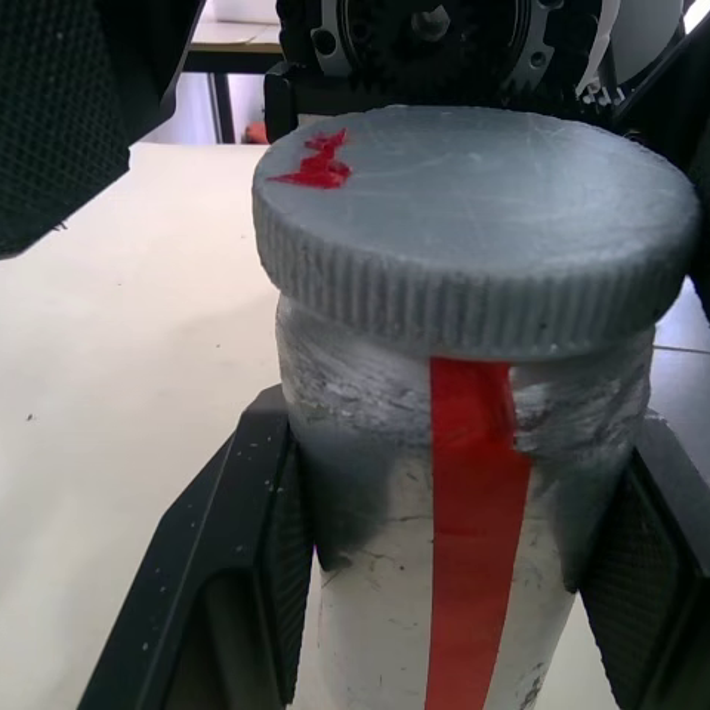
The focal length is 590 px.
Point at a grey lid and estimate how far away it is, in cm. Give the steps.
Pixel: (521, 203)
Opposite edges: (253, 210), (689, 254)
Span in the image = √((689 − 253)² + (254 − 210)²) = 438 px
Actual span ≈ 4.4 cm
Depth = focal length × actual span / span in the image = 590 × 4.4 / 438 = 5.9 cm
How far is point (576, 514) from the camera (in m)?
0.07
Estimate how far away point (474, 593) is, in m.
0.07
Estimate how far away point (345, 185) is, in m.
0.06
